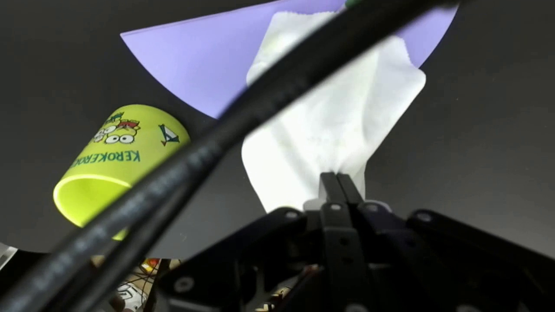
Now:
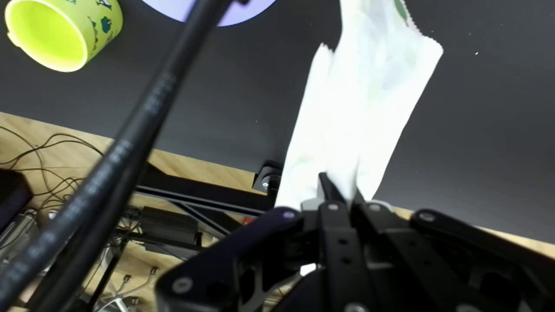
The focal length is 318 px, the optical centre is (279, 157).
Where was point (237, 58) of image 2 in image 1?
hidden
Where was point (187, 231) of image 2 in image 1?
hidden
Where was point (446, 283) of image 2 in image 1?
on the gripper
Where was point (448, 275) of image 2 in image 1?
on the gripper
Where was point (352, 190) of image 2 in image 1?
moved
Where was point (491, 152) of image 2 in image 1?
out of view
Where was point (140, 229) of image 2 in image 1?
hidden
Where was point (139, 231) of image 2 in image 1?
hidden
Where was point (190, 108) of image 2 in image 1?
hidden
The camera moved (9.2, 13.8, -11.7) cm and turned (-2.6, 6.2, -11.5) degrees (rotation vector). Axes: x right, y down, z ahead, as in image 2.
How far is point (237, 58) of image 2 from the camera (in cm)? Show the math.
Match in image 1: hidden, so can't triangulate
Depth ~ 45.6 cm
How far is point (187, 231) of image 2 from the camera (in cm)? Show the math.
Match in image 1: hidden, so can't triangulate
Depth ~ 208.8 cm
